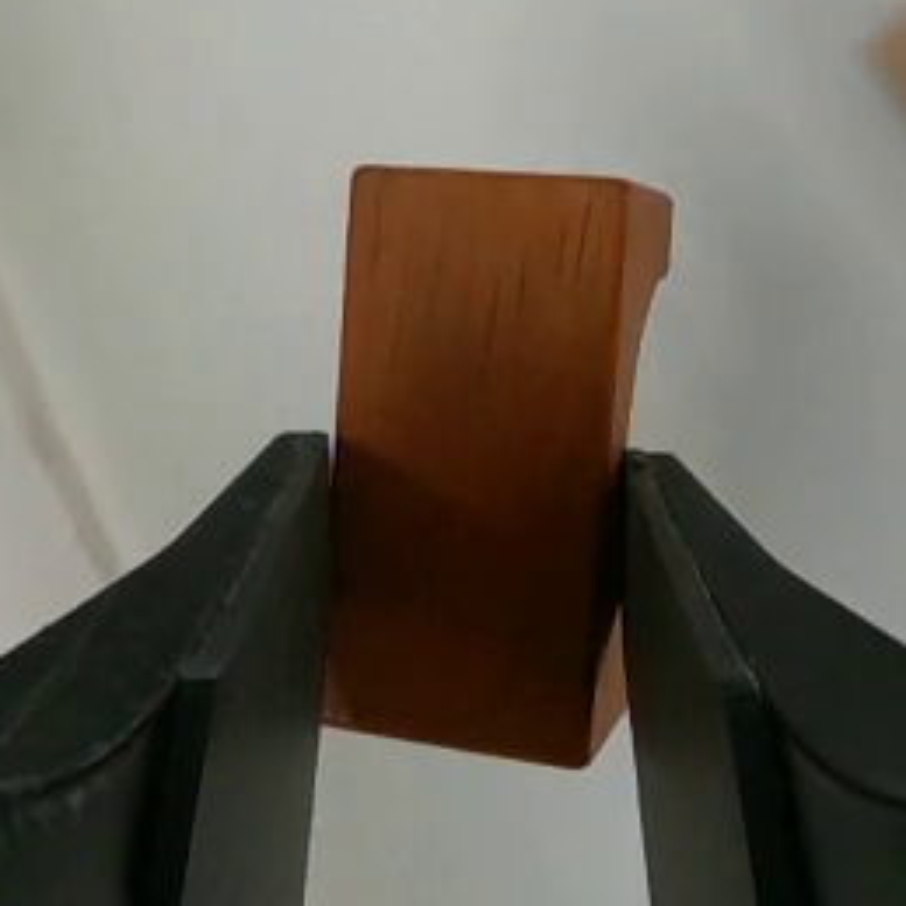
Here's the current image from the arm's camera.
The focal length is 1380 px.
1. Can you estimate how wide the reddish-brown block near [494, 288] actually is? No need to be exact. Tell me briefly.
It measures about 1in.
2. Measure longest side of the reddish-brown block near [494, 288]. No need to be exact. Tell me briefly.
Approximately 2in.
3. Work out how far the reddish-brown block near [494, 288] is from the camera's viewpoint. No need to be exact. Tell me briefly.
5in.
